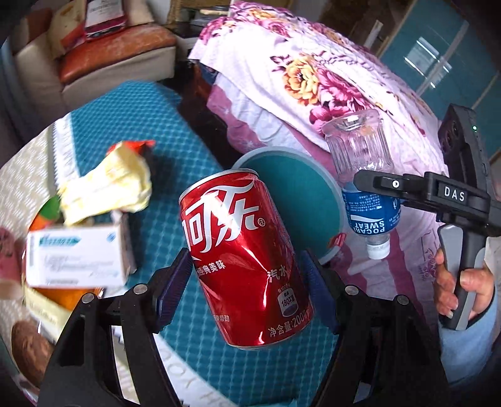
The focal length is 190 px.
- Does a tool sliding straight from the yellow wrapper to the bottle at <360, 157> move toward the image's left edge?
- no
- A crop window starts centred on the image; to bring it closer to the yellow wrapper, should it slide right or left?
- left
